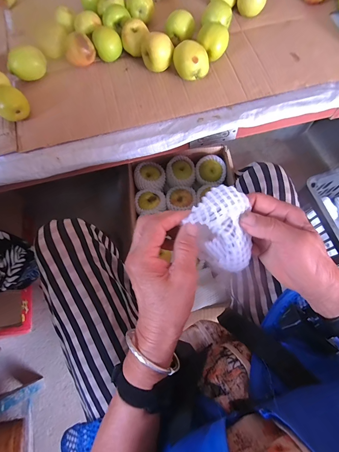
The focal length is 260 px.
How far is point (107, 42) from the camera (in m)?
0.528
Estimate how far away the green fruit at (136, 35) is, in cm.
54.7
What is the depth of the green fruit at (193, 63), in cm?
51.6
